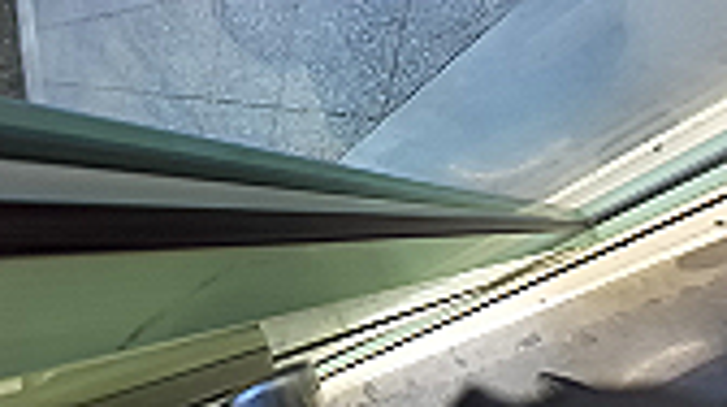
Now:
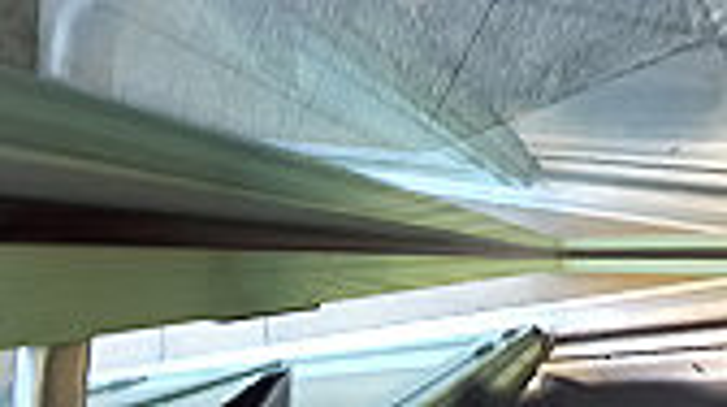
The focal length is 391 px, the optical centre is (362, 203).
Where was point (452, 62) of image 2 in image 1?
out of view
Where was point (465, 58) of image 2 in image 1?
out of view
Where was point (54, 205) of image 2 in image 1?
moved
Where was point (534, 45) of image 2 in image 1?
out of view
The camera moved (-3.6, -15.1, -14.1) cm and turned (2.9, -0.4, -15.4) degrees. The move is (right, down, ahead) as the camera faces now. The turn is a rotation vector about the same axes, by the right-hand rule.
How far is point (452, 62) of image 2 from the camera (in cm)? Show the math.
In image 1: out of view, so can't triangulate
Depth by eye ≈ 101.3 cm
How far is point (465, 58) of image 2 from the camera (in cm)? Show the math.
In image 1: out of view, so can't triangulate
Depth by eye ≈ 101.1 cm
